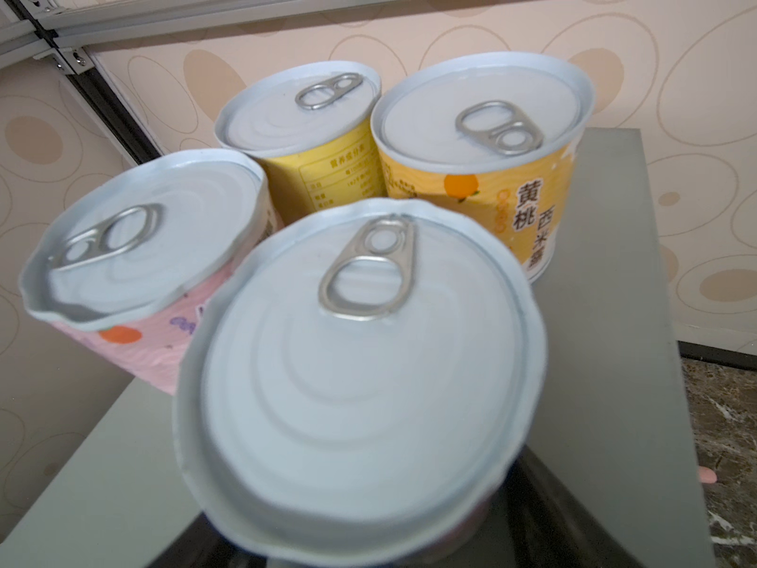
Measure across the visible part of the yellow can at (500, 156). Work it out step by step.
True size ≈ 7.2 cm
Opposite edges: (371, 121), (571, 176)
Apparent size = sqrt((571 - 371)^2 + (176 - 121)^2) = 207 px
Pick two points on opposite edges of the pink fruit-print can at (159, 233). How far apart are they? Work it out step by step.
True size ≈ 7.6 cm
Opposite edges: (87, 346), (213, 149)
Apparent size = sqrt((213 - 87)^2 + (346 - 149)^2) = 234 px
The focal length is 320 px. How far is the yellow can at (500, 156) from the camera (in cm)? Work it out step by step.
Distance = focal length * true size / apparent size = 320 * 7.2 / 207 = 11.1 cm
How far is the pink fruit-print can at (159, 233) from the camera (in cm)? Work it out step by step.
Distance = focal length * true size / apparent size = 320 * 7.6 / 234 = 10.4 cm
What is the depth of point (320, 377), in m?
0.06
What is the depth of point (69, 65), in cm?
44.6
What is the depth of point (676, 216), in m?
0.36
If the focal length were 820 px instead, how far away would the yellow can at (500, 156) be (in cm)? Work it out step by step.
Distance = focal length * true size / apparent size = 820 * 7.2 / 207 = 28.5 cm
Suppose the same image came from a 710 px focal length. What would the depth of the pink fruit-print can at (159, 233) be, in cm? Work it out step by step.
Distance = focal length * true size / apparent size = 710 * 7.6 / 234 = 23.1 cm
